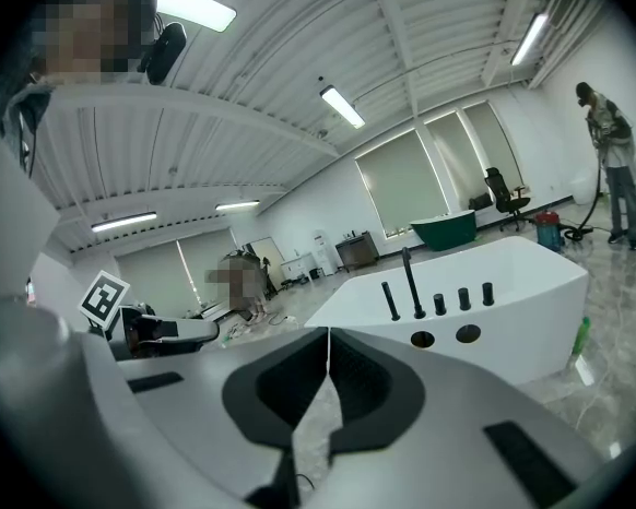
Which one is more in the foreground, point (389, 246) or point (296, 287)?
Of point (389, 246) and point (296, 287), the shallower in depth is point (389, 246).
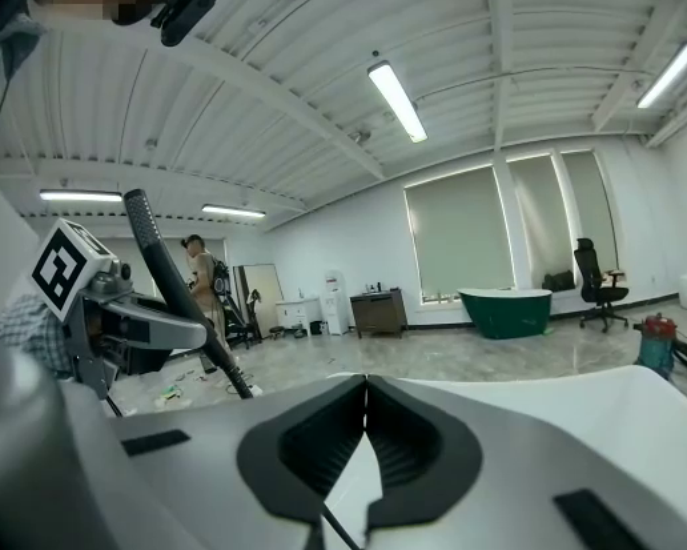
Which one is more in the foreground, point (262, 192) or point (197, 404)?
Of point (262, 192) and point (197, 404), the shallower in depth is point (197, 404).
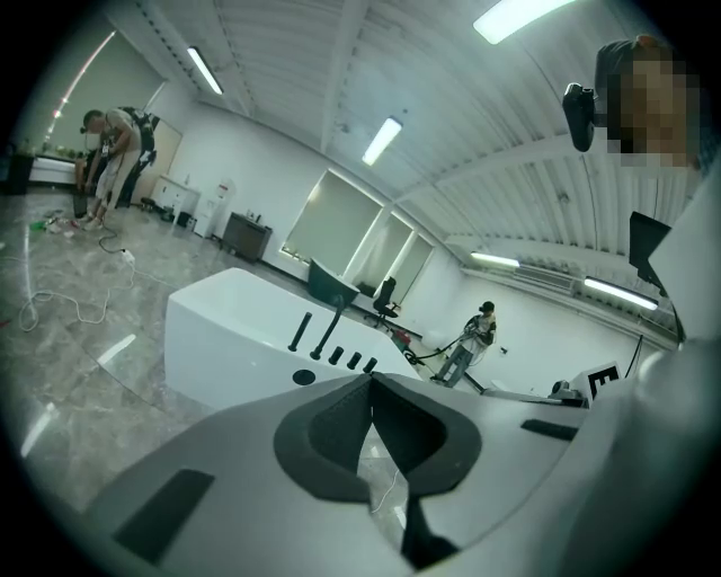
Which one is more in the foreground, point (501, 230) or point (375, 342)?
Of point (501, 230) and point (375, 342), the shallower in depth is point (375, 342).
